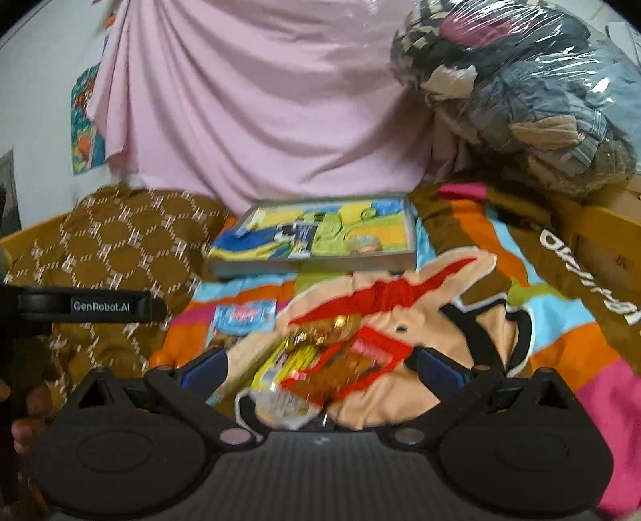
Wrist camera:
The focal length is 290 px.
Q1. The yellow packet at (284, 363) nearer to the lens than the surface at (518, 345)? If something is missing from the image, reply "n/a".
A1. no

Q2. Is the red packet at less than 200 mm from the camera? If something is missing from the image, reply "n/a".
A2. no

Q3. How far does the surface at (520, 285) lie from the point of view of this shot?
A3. About 302 mm from the camera.

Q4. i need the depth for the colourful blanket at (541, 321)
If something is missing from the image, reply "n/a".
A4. 227 mm.

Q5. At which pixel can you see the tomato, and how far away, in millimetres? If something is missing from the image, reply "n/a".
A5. n/a

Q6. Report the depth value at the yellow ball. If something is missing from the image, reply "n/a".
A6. n/a

